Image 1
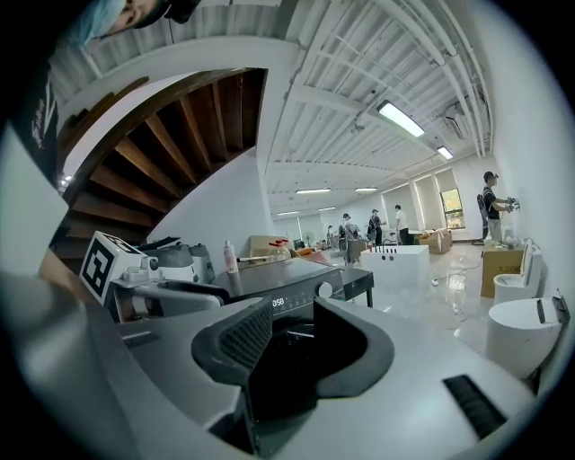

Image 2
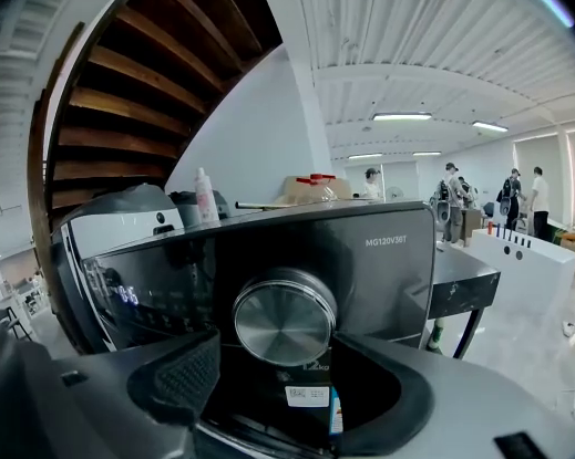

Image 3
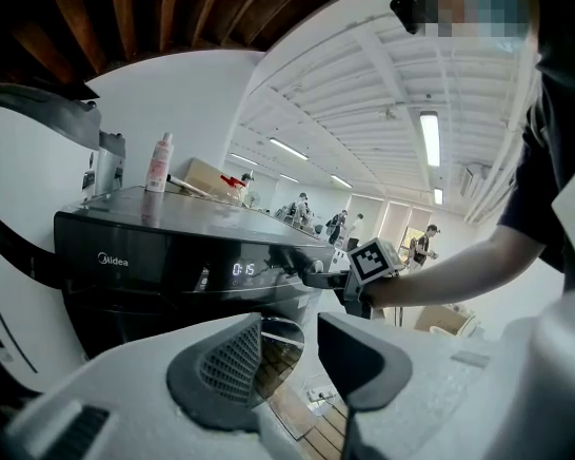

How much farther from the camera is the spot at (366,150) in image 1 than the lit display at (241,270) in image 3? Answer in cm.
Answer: 231.9
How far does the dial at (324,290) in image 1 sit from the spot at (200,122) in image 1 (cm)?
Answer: 172.0
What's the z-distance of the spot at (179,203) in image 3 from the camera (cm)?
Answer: 41.9
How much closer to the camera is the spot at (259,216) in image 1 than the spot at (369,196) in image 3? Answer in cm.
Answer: 292.0
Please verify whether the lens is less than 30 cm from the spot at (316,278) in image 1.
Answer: no
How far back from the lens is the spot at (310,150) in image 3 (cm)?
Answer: 411.8
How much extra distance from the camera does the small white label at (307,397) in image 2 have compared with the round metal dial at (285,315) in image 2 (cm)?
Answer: 2.1
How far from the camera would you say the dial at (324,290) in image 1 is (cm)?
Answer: 49.3
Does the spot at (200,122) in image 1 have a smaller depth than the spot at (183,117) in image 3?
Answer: yes
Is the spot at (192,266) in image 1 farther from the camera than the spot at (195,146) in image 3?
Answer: no
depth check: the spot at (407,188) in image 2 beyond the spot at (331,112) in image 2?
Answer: yes
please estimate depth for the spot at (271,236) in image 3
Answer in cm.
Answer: 35.4
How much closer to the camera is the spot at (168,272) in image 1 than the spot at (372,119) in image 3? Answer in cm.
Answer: 153.8
